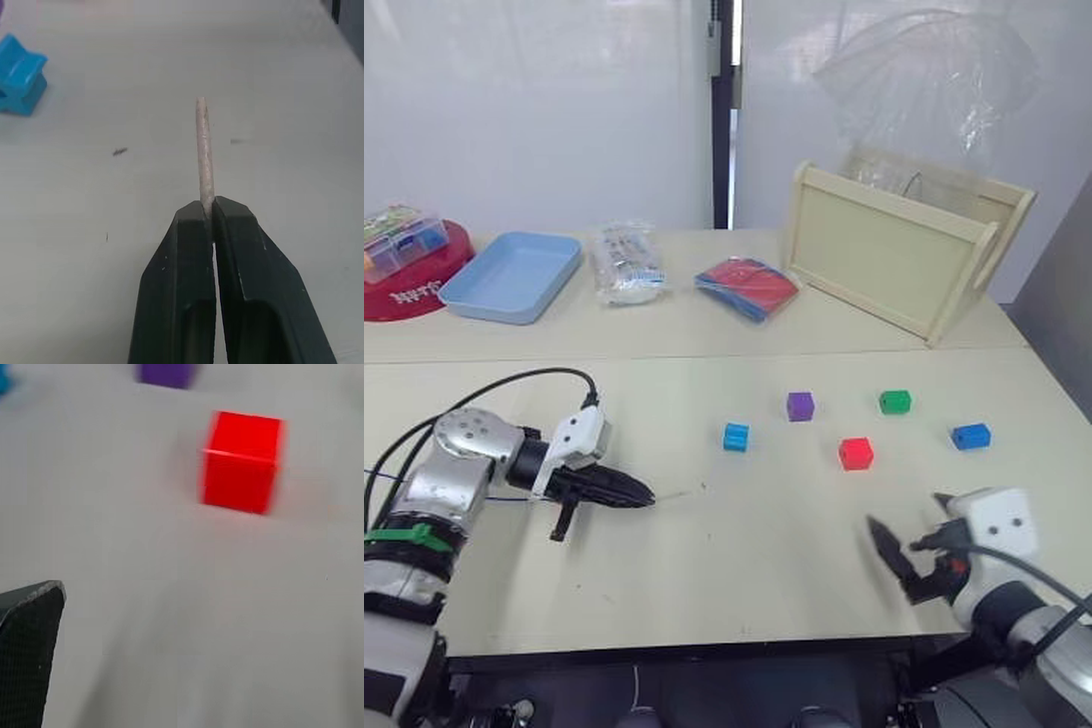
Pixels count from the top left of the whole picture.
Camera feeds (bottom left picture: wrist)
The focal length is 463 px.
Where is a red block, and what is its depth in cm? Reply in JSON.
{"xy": [243, 460], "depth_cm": 17.9}
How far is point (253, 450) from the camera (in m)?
0.181
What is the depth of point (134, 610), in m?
0.163
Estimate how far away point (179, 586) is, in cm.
16.9
